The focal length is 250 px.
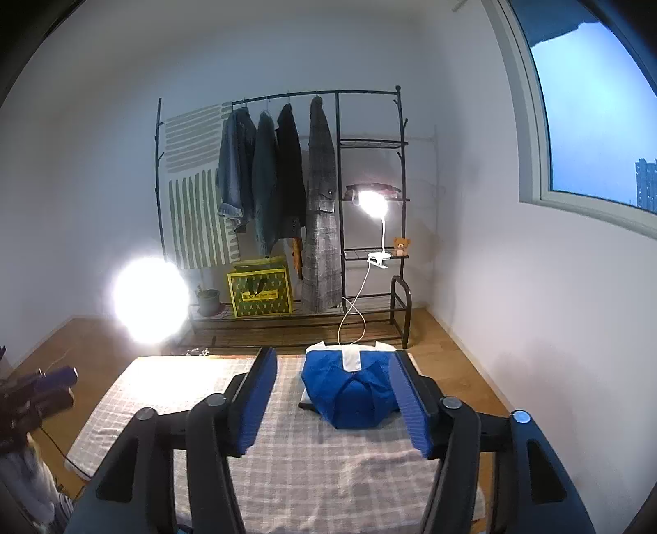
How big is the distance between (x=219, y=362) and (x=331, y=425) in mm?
480

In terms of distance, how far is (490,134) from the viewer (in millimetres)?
902

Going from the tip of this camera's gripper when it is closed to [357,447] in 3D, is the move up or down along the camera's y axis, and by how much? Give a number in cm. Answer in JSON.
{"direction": "down", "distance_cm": 35.2}

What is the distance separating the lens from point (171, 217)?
122.8 cm

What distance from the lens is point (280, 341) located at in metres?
1.572

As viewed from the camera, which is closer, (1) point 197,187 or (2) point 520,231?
(2) point 520,231

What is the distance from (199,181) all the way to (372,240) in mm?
1116

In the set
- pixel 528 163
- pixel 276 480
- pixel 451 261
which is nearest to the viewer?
pixel 276 480

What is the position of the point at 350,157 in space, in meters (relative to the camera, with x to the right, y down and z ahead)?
(0.133, -0.810, 1.468)

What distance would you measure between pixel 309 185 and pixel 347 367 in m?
0.737

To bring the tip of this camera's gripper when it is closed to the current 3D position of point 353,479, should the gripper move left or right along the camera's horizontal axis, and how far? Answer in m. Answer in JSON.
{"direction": "right", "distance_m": 0.051}

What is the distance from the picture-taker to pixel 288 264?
54.44 inches

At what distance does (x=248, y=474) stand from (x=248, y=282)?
40.29 inches

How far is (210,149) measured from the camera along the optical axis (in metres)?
1.114

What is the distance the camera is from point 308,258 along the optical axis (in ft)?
3.854

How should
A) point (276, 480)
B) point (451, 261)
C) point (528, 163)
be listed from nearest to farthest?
point (276, 480) → point (528, 163) → point (451, 261)

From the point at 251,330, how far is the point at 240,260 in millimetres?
527

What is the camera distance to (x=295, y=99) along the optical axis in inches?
43.48

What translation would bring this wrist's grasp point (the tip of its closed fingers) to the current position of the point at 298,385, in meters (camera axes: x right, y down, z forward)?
(-0.094, 0.272, 0.606)

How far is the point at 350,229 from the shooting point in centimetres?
159.8

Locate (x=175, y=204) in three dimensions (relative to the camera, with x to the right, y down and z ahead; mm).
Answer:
(-879, -460, 1209)

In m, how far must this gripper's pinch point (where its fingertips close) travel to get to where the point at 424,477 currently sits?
0.525

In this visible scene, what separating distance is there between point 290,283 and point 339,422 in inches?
39.33

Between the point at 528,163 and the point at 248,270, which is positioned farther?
the point at 248,270

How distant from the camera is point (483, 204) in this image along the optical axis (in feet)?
3.581

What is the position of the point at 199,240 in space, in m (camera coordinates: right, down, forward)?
(-0.731, -0.252, 1.288)

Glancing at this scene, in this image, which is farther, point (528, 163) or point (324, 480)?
point (528, 163)
